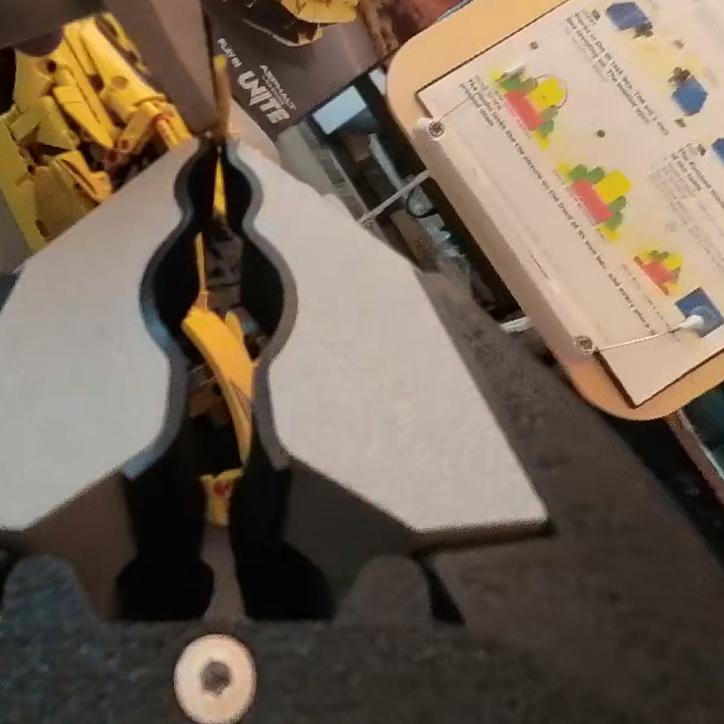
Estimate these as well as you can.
**Let me know the depth of point x=518, y=130. Report lengths in metres. Roughly is fine. Digits only.**
0.54

**Let me know the depth of point x=104, y=379. Report lengths in metres. Roughly is fine. Digits only.**
0.08

**Let me know the depth of point x=480, y=112. Report lengths in metres. Roughly is fine. Digits only.**
0.53

**Let me know the depth of point x=86, y=100. Report lengths in metres. Roughly is fine. Digits only.**
0.24

